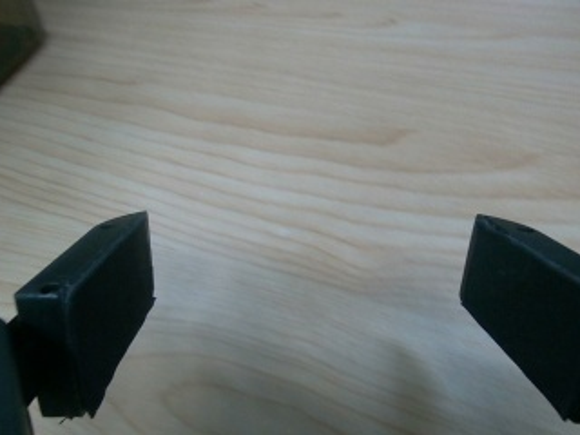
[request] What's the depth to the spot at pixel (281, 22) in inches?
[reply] Close to 9.1 in.
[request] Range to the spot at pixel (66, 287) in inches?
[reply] Its depth is about 2.4 in.
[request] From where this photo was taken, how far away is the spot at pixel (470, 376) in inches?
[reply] Maybe 4.5 in.
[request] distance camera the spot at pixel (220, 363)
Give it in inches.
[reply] Maybe 4.5 in.
